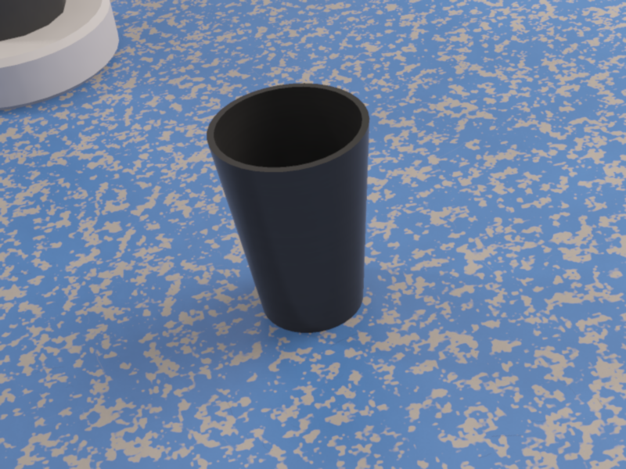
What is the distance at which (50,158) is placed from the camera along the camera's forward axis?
628 millimetres

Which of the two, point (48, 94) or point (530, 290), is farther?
point (48, 94)

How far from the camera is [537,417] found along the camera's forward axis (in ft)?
1.423

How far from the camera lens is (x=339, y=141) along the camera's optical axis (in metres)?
0.476

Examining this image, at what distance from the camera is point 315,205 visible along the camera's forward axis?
43.5cm

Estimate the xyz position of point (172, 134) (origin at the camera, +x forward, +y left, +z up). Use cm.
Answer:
(63.4, 8.2, 5.9)

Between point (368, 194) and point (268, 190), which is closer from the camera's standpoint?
point (268, 190)

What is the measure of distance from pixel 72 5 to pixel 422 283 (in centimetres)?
33.6

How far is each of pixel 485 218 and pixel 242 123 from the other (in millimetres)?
141

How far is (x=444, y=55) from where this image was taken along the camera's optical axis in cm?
67.3

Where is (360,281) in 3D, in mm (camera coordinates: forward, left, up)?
(486, -21, -21)

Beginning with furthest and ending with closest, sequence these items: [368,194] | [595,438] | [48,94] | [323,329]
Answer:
1. [48,94]
2. [368,194]
3. [323,329]
4. [595,438]

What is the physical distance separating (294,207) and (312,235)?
18mm

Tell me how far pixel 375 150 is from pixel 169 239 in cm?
12.6

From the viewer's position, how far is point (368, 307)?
0.496 m

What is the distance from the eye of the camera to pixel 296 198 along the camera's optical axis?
43.1cm

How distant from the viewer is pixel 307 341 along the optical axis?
483 millimetres
